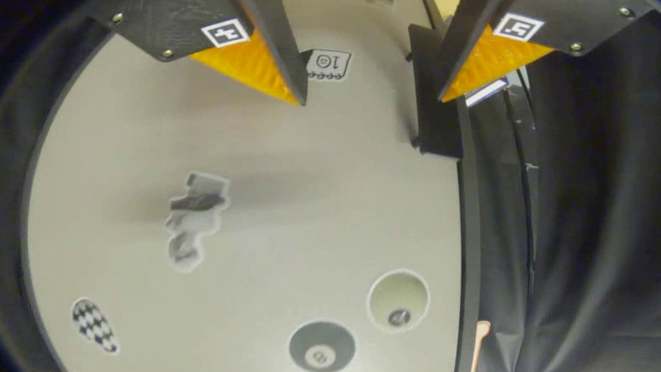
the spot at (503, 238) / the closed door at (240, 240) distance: 0.682 m
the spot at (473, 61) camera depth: 0.095 m
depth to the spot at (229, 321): 0.126 m
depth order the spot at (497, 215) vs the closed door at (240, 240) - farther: The spot at (497, 215)
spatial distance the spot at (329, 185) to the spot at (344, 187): 0.009 m
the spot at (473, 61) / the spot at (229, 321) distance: 0.190 m
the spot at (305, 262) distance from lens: 0.141 m
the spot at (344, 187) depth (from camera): 0.152 m
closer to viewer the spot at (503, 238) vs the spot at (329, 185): The spot at (329, 185)
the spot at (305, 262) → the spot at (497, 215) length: 0.649 m
